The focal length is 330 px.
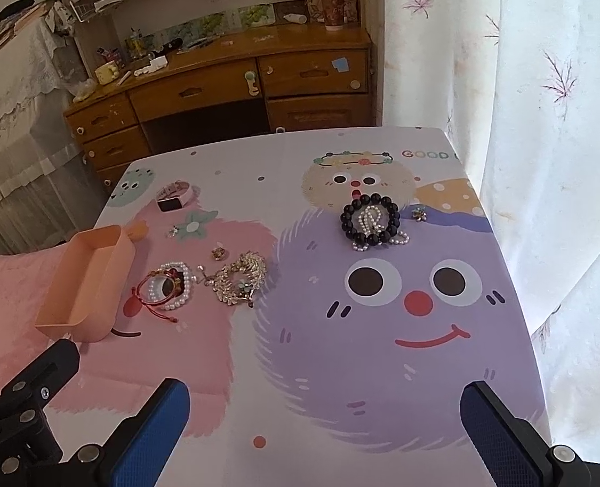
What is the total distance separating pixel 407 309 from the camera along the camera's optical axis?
35.2cm

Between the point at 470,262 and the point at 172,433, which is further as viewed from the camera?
the point at 470,262

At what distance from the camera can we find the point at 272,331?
1.169 ft

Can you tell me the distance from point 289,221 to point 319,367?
0.219 meters

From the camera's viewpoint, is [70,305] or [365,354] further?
[70,305]

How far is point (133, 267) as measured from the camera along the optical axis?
45.9cm

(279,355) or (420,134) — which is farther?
(420,134)

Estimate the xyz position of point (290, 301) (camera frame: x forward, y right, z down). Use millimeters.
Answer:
(380, -11, 68)

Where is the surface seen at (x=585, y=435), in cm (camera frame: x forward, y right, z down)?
(17.6, 27.1, 17.1)

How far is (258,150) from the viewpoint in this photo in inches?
24.04

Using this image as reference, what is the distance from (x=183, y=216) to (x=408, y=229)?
35.0cm

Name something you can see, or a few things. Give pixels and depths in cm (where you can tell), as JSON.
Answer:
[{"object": "small dark charm", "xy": [418, 216], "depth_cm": 44.2}, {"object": "dark round-bead bracelet", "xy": [370, 219]}]

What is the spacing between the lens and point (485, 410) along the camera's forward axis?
0.257 feet

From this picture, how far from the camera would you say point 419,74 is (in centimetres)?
60.4

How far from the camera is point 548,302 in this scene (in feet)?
0.893

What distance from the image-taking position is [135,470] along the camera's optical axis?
6.2 centimetres

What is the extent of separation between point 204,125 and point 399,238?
3.703ft

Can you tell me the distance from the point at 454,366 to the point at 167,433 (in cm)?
30.5
